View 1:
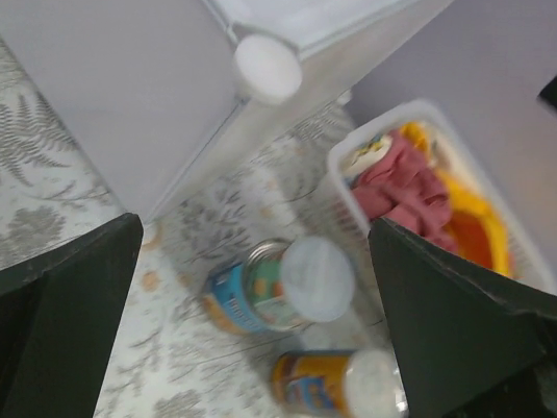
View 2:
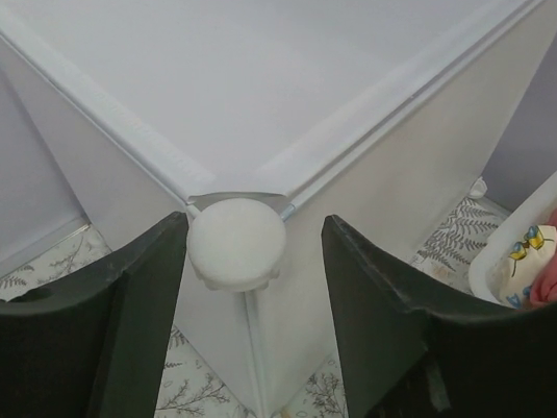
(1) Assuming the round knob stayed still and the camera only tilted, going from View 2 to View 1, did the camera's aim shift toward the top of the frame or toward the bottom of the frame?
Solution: Toward the bottom of the frame
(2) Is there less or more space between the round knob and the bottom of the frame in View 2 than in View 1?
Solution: Less
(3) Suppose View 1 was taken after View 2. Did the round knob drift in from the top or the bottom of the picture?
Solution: The bottom
